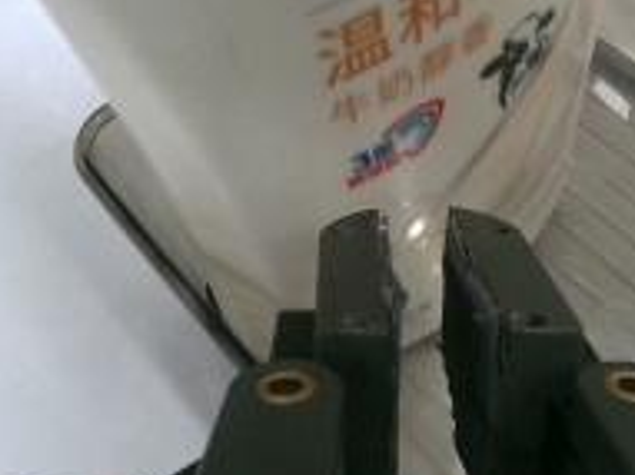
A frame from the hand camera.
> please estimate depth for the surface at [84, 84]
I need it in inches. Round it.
10in
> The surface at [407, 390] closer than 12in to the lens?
yes
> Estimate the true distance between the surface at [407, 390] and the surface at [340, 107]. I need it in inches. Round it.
4in
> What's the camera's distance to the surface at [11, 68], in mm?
265mm
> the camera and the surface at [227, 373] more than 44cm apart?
no
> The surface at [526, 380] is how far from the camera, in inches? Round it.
3in
